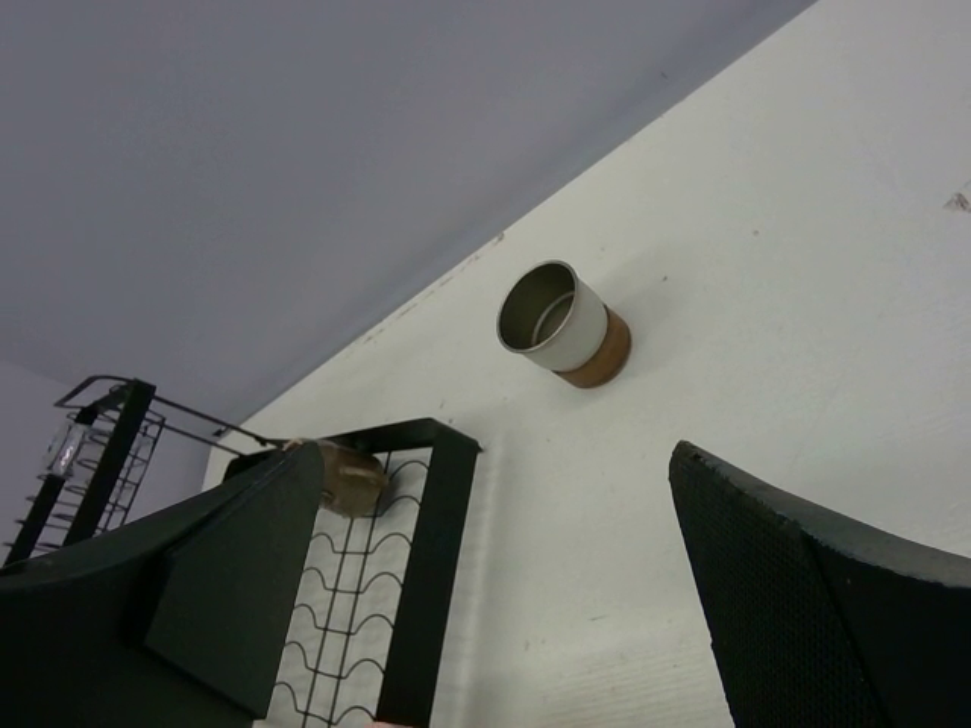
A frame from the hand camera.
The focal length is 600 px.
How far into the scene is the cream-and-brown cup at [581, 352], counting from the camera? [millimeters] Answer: 444 mm.
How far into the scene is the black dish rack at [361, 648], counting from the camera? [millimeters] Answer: 510 mm.
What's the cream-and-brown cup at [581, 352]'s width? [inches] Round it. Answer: 3 in.
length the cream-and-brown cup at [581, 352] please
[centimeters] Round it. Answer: 11 cm.
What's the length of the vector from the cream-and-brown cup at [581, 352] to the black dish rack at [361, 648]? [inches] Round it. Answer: 12 in.
